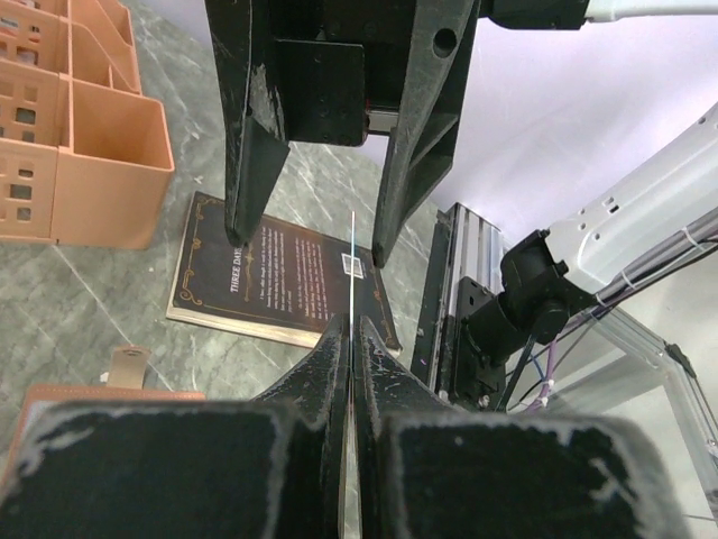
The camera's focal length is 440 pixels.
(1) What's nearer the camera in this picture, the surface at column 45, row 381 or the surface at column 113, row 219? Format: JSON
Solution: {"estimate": "surface at column 45, row 381"}
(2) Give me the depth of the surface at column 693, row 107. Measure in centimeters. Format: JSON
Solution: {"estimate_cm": 57.0}
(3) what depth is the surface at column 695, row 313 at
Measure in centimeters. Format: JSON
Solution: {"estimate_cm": 90.9}
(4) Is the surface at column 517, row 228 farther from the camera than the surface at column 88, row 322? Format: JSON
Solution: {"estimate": true}
